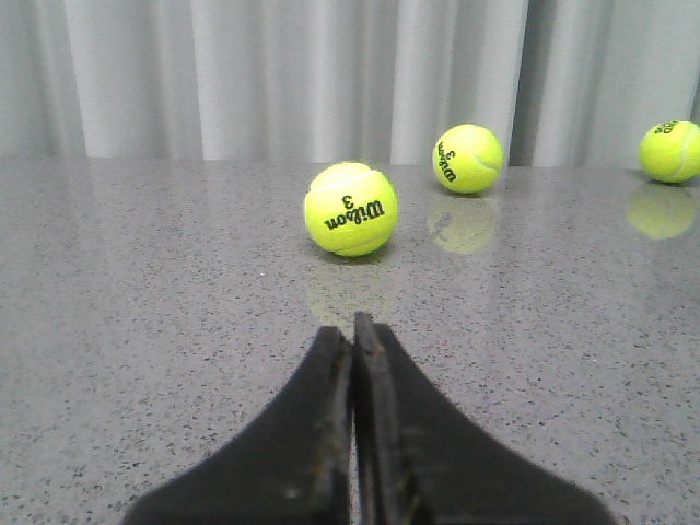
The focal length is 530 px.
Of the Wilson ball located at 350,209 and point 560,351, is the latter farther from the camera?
no
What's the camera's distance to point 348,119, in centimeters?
about 66.1 centimeters
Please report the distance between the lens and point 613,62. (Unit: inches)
about 25.3 inches
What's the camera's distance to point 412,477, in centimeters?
about 6.5 centimeters
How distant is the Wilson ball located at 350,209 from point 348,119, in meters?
about 0.316 meters
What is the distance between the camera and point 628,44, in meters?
about 0.632 meters
